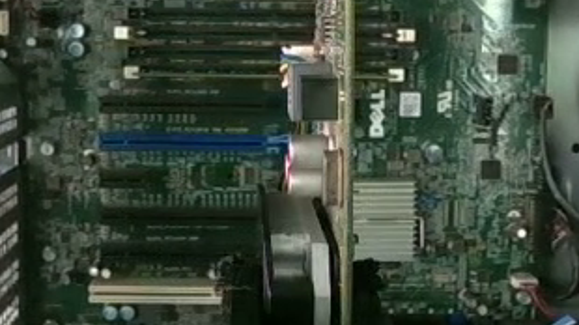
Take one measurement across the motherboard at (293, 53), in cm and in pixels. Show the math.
True size ≈ 29.6 cm
Edges: (0, 53), (544, 53)
Apparent size = 544 - 0 = 544 px
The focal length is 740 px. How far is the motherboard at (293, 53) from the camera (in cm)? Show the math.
Distance from the camera = focal length * true size / apparent size = 740 * 29.6 / 544 = 40.3 cm
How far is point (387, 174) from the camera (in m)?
0.404
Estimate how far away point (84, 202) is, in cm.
40.5
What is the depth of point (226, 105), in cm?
39.8
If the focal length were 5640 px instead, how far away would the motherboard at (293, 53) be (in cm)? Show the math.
Distance from the camera = focal length * true size / apparent size = 5640 * 29.6 / 544 = 306.9 cm
